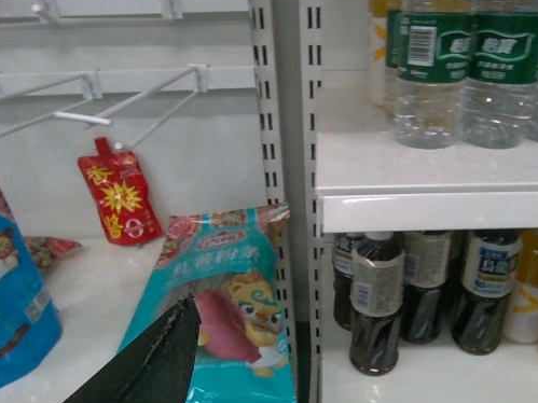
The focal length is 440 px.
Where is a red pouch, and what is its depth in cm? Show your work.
Position in the image: (121, 193)
Endpoints: (99, 138), (139, 245)
Apparent size = √((139 − 99)² + (245 − 138)²) = 114 px
Real size ≈ 17.9 cm
Depth = focal length × real size ÷ apparent size = 440 × 17.9 ÷ 114 = 69.1 cm
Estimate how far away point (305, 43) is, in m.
0.615
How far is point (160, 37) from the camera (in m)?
0.589
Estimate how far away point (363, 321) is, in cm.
51.1
